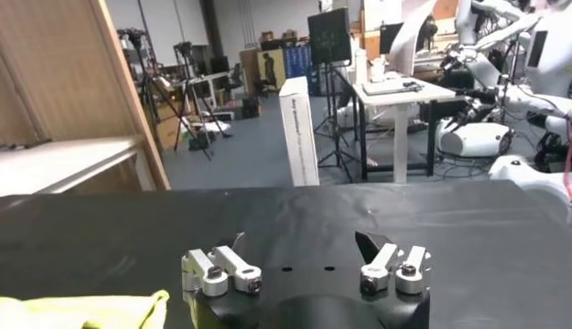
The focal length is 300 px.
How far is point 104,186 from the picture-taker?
1.585 meters

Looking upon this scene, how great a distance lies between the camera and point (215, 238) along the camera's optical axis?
460 millimetres

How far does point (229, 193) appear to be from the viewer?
0.599 metres

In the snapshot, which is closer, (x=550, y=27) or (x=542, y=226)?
(x=542, y=226)

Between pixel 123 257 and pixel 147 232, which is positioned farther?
pixel 147 232

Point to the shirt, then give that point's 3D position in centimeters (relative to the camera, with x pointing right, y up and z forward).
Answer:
[81,312], at (-21.8, -15.2, 30.9)

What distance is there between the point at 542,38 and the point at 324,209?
1.573 meters

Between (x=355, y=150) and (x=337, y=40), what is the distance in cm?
124.9

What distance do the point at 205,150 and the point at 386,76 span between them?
2.298 m

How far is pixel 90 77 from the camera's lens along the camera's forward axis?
1465 mm

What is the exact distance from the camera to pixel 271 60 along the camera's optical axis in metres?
6.941

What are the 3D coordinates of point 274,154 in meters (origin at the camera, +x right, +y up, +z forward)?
(-0.139, 0.167, 3.243)

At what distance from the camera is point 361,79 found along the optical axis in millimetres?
1712

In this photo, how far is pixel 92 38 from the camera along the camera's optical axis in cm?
139.9

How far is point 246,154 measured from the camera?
11.077 ft

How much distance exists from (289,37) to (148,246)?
7.135 m

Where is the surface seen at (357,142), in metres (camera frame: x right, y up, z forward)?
(0.754, 0.287, 3.154)

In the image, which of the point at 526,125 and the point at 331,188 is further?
the point at 526,125
